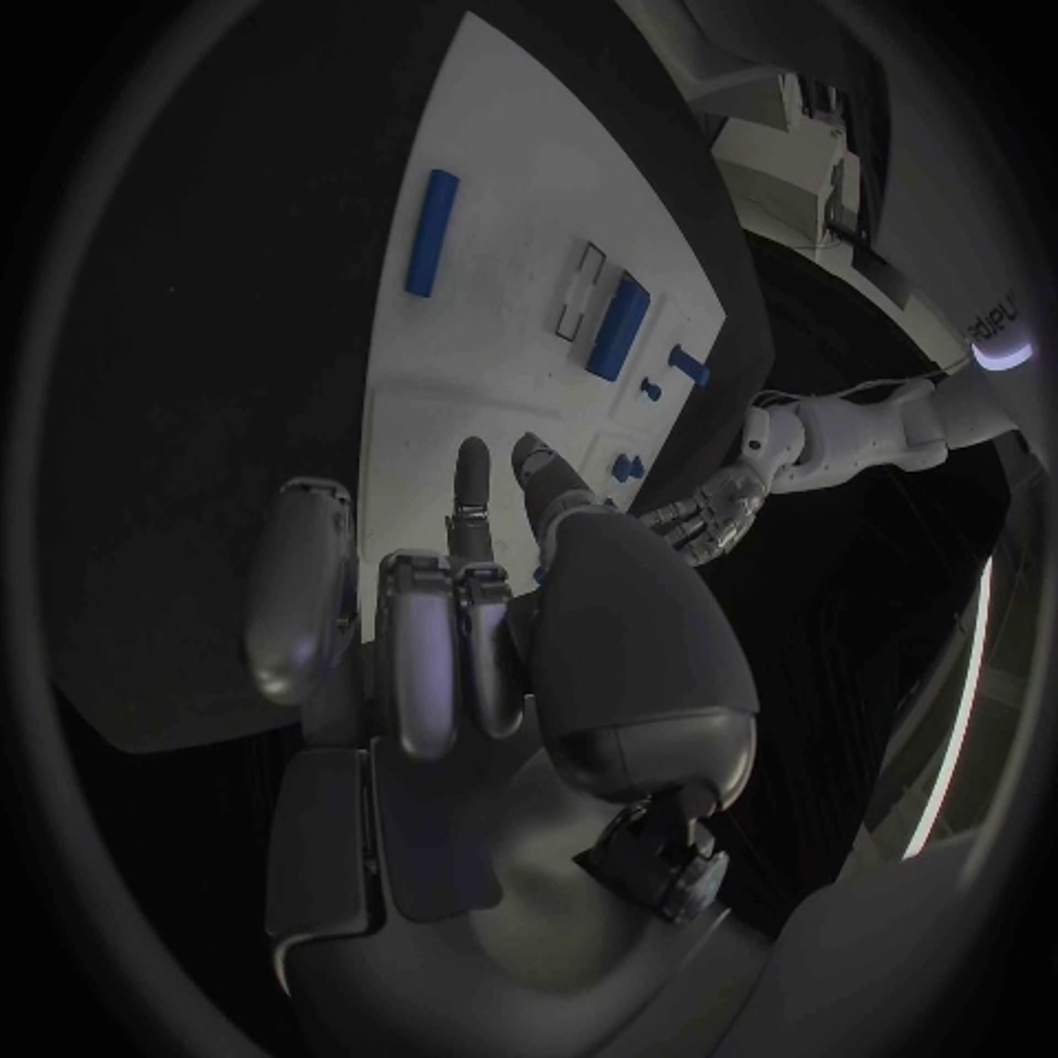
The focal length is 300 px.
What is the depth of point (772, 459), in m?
0.33
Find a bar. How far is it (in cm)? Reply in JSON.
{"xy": [430, 232], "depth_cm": 10.8}
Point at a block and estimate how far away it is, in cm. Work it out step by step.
Position in the image: (616, 325)
Edge pixels: (598, 376), (638, 283)
Apparent size = sqrt((638 - 598)**2 + (376 - 283)**2) = 101 px
Physical size ~ 6.4 cm
Depth = focal length * physical size / apparent size = 300 * 6.4 / 101 = 19.0 cm
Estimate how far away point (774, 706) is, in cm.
71.1
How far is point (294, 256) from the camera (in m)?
0.09
